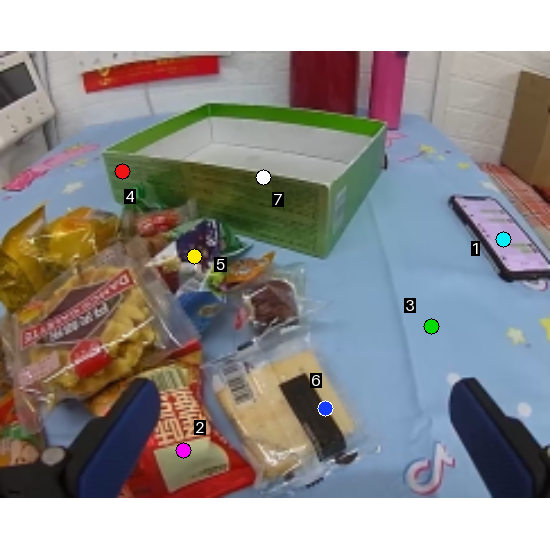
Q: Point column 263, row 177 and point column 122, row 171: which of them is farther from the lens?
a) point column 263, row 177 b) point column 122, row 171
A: b
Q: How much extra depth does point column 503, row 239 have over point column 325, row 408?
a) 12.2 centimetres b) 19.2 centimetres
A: a
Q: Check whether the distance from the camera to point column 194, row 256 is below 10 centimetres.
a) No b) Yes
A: a
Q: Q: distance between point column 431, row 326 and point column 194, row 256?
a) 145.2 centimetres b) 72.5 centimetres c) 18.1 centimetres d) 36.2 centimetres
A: c
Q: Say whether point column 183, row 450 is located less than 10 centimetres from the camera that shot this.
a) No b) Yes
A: a
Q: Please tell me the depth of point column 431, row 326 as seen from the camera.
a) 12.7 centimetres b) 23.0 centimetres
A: b
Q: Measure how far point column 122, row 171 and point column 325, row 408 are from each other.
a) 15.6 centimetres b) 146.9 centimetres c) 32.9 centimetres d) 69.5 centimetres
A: c
